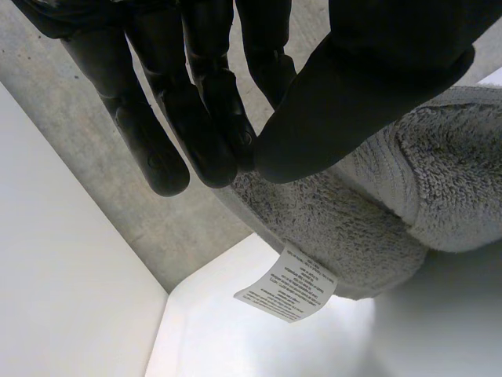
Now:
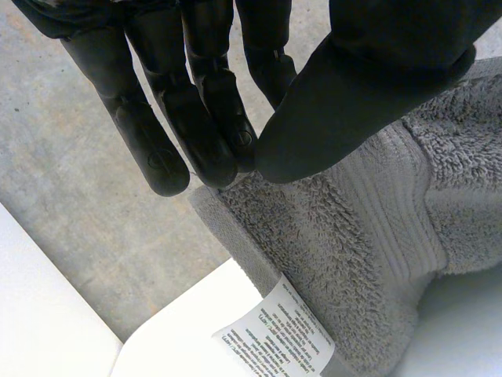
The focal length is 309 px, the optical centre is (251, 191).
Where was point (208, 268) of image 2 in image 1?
[245, 232]
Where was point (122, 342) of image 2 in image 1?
[168, 293]
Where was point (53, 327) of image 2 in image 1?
[114, 274]
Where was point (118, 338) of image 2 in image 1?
[164, 290]
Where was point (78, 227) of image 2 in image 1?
[130, 188]
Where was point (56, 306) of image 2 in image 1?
[114, 257]
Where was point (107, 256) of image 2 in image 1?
[155, 216]
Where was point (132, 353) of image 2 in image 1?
[178, 301]
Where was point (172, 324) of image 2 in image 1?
[214, 279]
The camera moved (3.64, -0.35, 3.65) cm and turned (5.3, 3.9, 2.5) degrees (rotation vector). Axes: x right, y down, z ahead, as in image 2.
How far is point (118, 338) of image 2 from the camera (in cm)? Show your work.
Same point in image 1: (164, 290)
Lens distortion: small
Without the rotation = (164, 290) rotated by (-5.3, -3.9, -2.5) degrees = (143, 330)
Parallax in x = 143 − 118 = 25 px
Pixels from centre = 143 − 251 = -108 px
Depth = (focal length × move right − pixels from centre × move ahead) ÷ parallax = (309 × 3.64 − (-108) × 3.65) ÷ 25 = (1124.76 − (-394.2)) ÷ 25 = 1518.96 ÷ 25 = 60.8 cm
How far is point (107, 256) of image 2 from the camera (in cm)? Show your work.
Same point in image 1: (155, 216)
Lens distortion: small
Without the rotation = (155, 216) rotated by (-5.3, -3.9, -2.5) degrees = (132, 251)
Parallax in x = 132 − 107 = 25 px
Pixels from centre = 132 − 251 = -119 px
Depth = (focal length × move right − pixels from centre × move ahead) ÷ parallax = (309 × 3.64 − (-119) × 3.65) ÷ 25 = (1124.76 − (-434.35)) ÷ 25 = 1559.11 ÷ 25 = 62.4 cm
